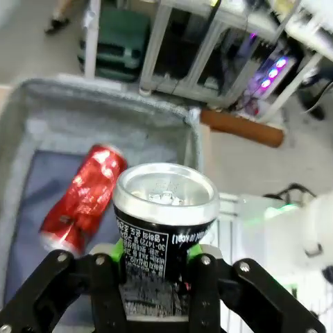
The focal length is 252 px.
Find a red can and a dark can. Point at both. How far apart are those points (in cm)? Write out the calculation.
Red can: at (82, 201), depth ≈ 25.8 cm
Dark can: at (164, 222), depth ≈ 9.3 cm
Gap across the image ≈ 7.4 cm
Depth gap = 25.8 - 9.3 = 16.5 cm
Distance = sqrt(gap across the image^2 + depth gap^2) = sqrt(7.4^2 + 16.5^2) = 18.1 cm
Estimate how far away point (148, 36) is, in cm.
144.5
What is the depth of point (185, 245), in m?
0.101
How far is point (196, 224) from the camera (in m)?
0.096
